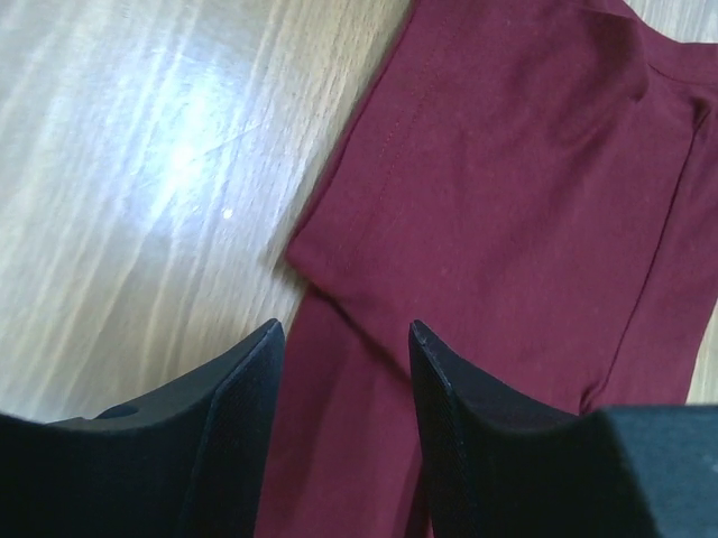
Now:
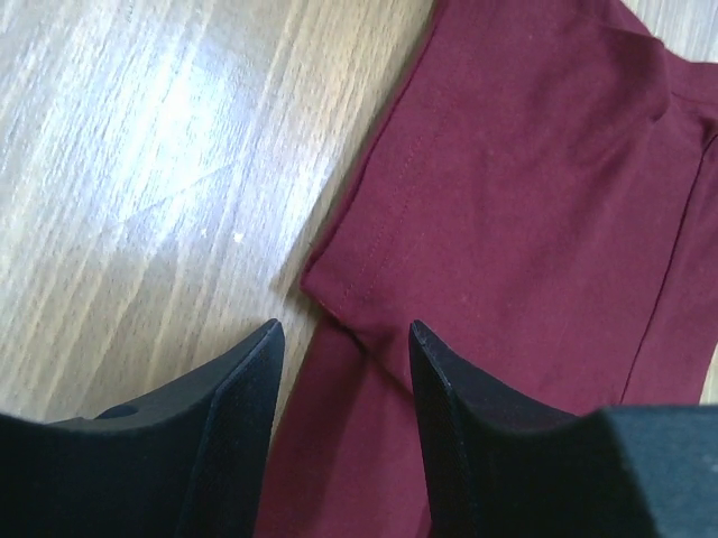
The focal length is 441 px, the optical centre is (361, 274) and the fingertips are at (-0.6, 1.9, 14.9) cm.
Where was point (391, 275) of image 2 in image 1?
[371, 248]
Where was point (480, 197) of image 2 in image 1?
[460, 175]
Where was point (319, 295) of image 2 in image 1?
[302, 266]
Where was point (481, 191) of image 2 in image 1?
[461, 169]
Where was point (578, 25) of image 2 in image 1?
[557, 8]
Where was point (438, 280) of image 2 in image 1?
[418, 253]
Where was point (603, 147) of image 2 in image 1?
[583, 127]
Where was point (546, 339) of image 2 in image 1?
[526, 310]
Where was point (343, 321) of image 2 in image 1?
[326, 290]
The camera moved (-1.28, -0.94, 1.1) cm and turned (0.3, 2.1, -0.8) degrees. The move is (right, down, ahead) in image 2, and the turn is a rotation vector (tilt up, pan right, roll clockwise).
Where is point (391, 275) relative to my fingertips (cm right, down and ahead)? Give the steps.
Match in image 1: (371, 248)
Lens distortion: small
With the camera's turn undone = (371, 248) rotated by (-0.3, -2.1, 0.8) degrees = (355, 250)
Shift in x = 355 - 391 = -36 px
Pixels from centre = 355 - 361 = -6 px
Depth = (focal length · move right - pixels from centre · move ahead) / shift = (441 · (-1.28) - (-6) · 1.1) / (-36) = (-564.48 - (-6.6)) / (-36) = -557.88 / (-36) = 15.5 cm
Right of the camera = (x - centre x) · depth / focal length = (391 - 361) · 15.5 / 441 = 1.1 cm
Down from the camera = (y - centre y) · depth / focal length = (275 - 274) · 15.5 / 441 = 0.0 cm
From the fingertips = (right, down, depth) - fingertips = (1.1, 0.0, 15.5) - (-0.6, 1.9, 14.9) = (1.7, -1.9, 0.6) cm
Would closing now pinch that exact spot? no
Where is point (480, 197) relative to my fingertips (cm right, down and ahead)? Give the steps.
Match in image 1: (460, 175)
Lens distortion: small
With the camera's turn undone = (460, 175) rotated by (-0.3, -2.1, 0.8) degrees = (444, 179)
Shift in x = 444 - 480 = -36 px
Pixels from centre = 444 - 361 = 83 px
Depth = (focal length · move right - pixels from centre · move ahead) / shift = (441 · (-1.28) - 83 · 1.1) / (-36) = (-564.48 - 91.3) / (-36) = -655.78 / (-36) = 18.2 cm
Right of the camera = (x - centre x) · depth / focal length = (480 - 361) · 18.2 / 441 = 4.9 cm
Down from the camera = (y - centre y) · depth / focal length = (197 - 274) · 18.2 / 441 = -3.2 cm
From the fingertips = (right, down, depth) - fingertips = (4.9, -3.2, 18.2) - (-0.6, 1.9, 14.9) = (5.5, -5.1, 3.3) cm
Would closing now pinch that exact spot? no
